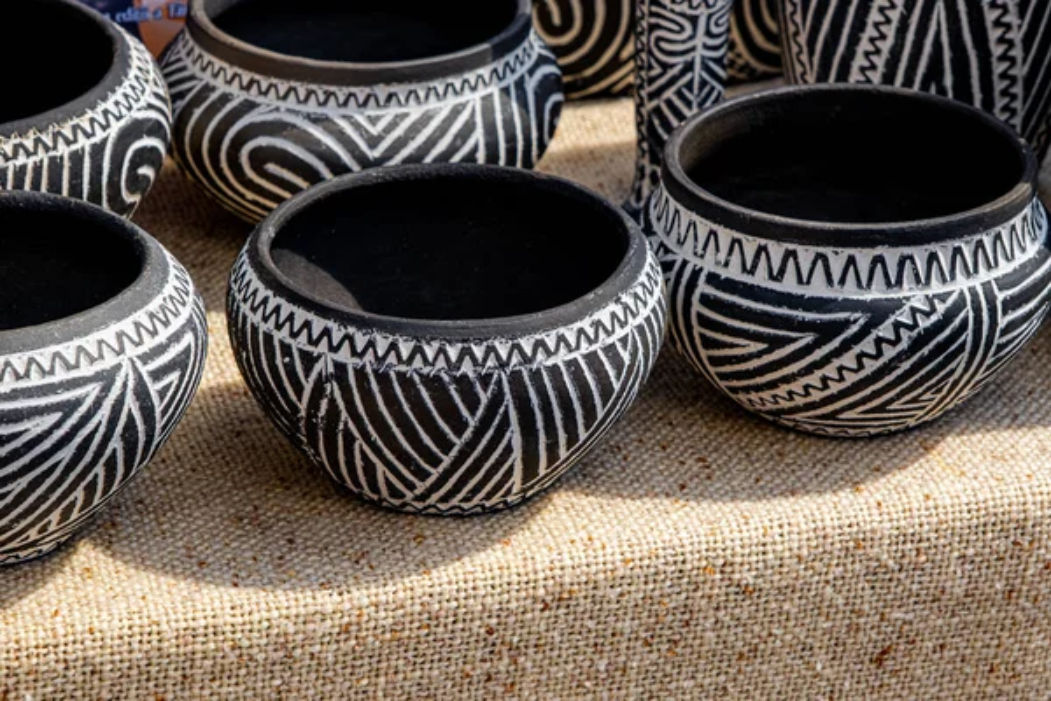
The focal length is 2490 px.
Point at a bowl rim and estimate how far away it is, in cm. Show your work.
Location: (451, 328)
Endpoints: (244, 251), (647, 261)
Size in pixels = sqrt((647 - 244)**2 + (261 - 251)**2) = 403 px
Physical size ~ 13.7 cm
Distance from the camera = focal length * physical size / size in pixels = 2490 * 13.7 / 403 = 84.6 cm
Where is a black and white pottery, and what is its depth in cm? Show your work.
Location: (445, 330)
Endpoints: (232, 333), (663, 326)
Size in pixels = sqrt((663 - 232)**2 + (333 - 326)**2) = 431 px
Physical size ~ 14.9 cm
Distance from the camera = focal length * physical size / size in pixels = 2490 * 14.9 / 431 = 86.1 cm
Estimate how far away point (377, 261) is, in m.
0.955
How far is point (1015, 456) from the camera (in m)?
0.920
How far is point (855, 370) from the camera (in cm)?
89.0
